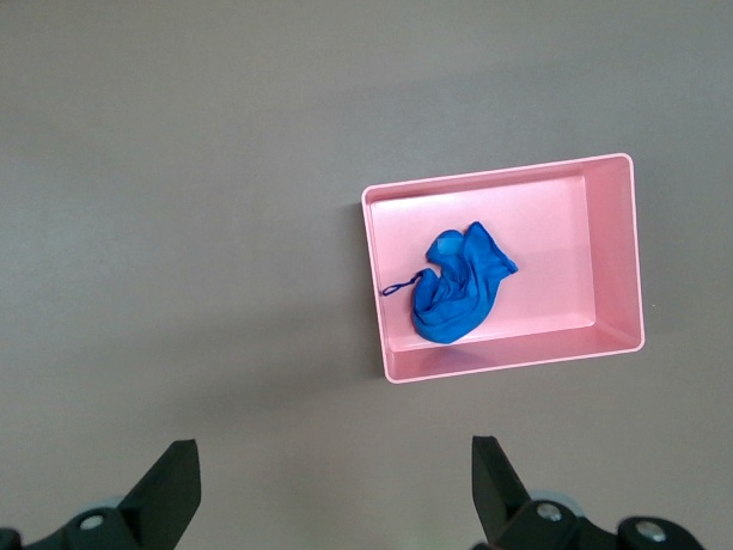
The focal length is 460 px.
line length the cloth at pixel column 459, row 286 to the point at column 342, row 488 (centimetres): 35.0
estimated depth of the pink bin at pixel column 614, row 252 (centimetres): 59.1
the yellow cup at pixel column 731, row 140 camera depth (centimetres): not found
